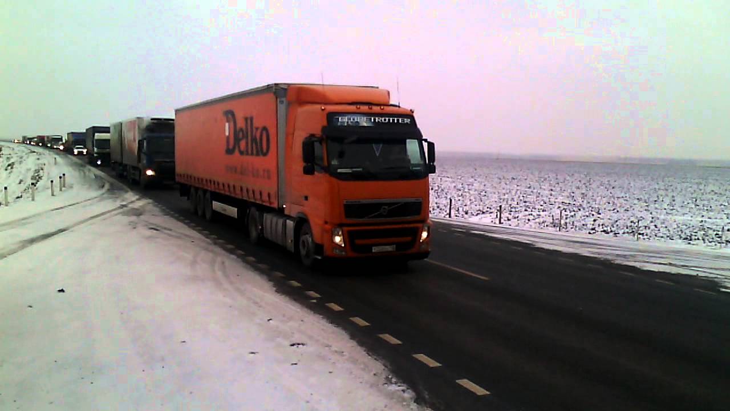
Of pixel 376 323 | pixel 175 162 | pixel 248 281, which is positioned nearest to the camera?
pixel 376 323

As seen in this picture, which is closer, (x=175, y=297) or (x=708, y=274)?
(x=175, y=297)

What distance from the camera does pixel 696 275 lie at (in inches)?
508

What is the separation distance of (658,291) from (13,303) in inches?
435

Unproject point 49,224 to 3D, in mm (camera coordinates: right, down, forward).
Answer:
(-9892, 600, 18422)

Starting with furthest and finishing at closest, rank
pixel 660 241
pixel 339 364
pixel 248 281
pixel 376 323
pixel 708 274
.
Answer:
pixel 660 241
pixel 708 274
pixel 248 281
pixel 376 323
pixel 339 364

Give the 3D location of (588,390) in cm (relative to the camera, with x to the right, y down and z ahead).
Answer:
(229, 189, 600)

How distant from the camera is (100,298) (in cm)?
919

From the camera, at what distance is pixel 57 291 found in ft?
31.5

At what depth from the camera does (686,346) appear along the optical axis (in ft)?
24.9

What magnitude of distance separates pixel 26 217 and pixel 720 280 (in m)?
20.8

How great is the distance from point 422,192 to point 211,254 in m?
5.20

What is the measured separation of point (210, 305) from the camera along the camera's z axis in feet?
29.4

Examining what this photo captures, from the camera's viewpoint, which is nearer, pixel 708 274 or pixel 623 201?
pixel 708 274

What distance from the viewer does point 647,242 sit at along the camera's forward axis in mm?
19375

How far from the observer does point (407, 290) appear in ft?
34.6

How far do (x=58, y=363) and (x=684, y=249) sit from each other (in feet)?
56.2

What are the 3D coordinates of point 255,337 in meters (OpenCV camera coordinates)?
(-1.39, 1.67, 7.45)

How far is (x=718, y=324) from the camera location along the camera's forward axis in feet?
28.8

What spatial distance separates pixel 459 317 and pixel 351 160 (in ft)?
13.3

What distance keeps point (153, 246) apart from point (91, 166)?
1898 inches

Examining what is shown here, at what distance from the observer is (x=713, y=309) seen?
9711 mm

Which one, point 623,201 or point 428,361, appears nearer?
point 428,361
